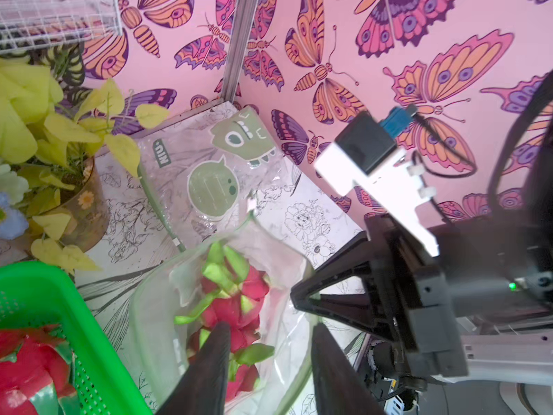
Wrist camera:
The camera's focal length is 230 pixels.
Along the approach vector, what's the offset from the TCP to the potted plant at (23, 144)?
A: 52.5 cm
B: 19.4 cm
C: 11.8 cm
D: 31.9 cm
B
Tell me which way, left or right, the TCP should go for the potted plant at (23, 144).
A: left
B: right
A
vertical distance from gripper axis to the potted plant at (23, 144) (end-effector frame)?
A: down: 2.7 cm
B: up: 2.7 cm
B
